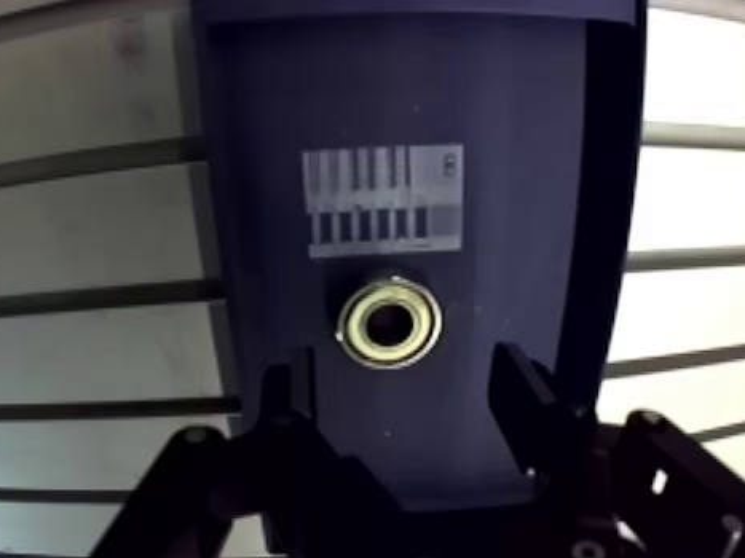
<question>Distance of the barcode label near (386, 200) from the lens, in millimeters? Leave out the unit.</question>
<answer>189</answer>
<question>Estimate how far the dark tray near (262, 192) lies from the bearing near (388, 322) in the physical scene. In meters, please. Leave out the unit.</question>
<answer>0.060</answer>
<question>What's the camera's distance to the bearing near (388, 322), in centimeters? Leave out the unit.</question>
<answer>20.3</answer>
